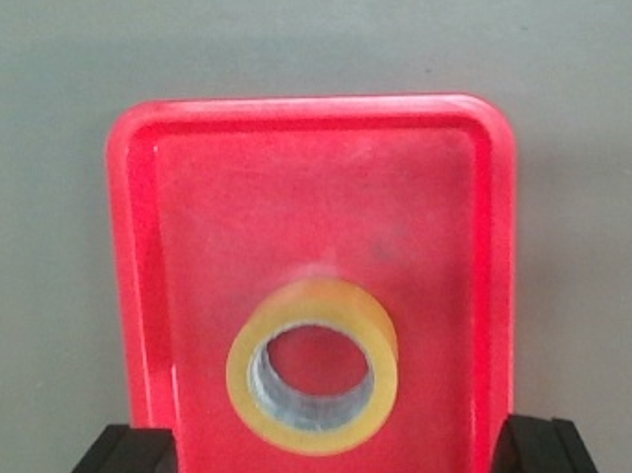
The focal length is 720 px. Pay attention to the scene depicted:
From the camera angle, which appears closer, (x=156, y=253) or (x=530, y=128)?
(x=530, y=128)

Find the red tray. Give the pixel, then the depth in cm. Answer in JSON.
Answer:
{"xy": [176, 225], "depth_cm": 51.5}

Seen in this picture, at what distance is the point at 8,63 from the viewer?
504 millimetres

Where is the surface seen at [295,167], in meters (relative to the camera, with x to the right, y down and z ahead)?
(-0.013, -0.047, 0.494)

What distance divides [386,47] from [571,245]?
185 millimetres

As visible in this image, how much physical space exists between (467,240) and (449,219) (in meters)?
0.019

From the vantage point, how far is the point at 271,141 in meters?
0.491

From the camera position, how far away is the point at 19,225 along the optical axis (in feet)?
1.743

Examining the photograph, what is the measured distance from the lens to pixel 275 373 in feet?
1.738

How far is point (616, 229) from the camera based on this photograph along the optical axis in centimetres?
47.4

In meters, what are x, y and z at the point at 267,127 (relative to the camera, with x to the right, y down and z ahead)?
(-0.032, -0.074, 0.484)

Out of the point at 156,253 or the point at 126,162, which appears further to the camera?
the point at 156,253

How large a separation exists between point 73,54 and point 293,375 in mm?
271

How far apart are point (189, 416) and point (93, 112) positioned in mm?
231

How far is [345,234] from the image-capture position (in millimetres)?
500

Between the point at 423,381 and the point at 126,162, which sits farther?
the point at 423,381

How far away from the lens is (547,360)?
19.79 inches

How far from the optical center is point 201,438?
553 millimetres
